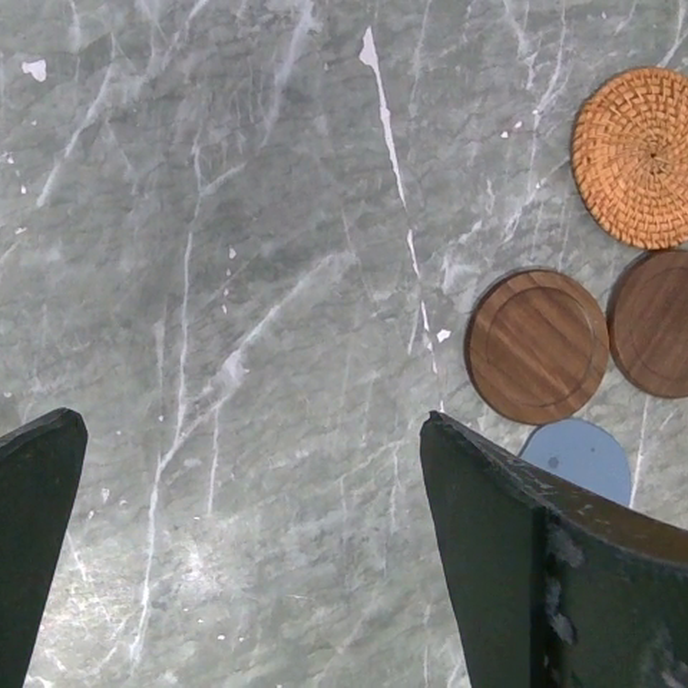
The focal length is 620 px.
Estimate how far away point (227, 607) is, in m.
0.339
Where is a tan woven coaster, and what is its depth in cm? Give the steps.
Location: (652, 139)
Edges: (652, 68), (652, 248)
Size in the image = 248 - 68 = 180 px
True size ~ 10.8 cm
Distance from the camera = focal length * true size / size in the image = 620 * 10.8 / 180 = 37.2 cm
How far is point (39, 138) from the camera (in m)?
0.315
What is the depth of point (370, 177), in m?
0.345
